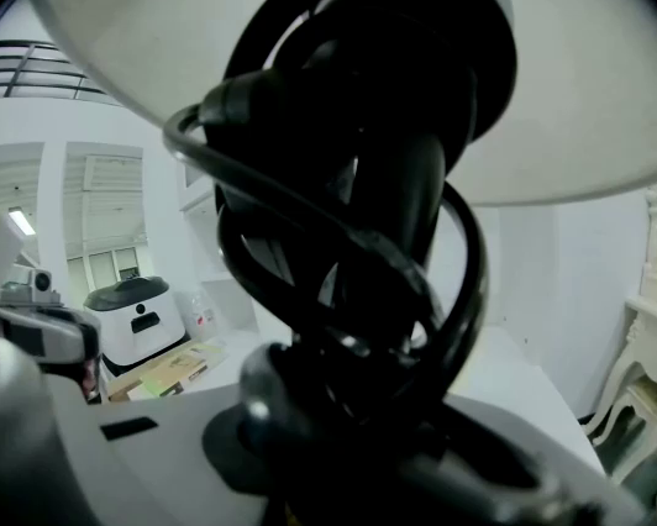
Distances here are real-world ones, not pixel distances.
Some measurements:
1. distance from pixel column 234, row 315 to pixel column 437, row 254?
I'd say 79 centimetres.
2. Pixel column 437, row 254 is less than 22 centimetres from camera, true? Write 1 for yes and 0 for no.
0
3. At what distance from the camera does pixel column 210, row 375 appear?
42 centimetres, roughly.
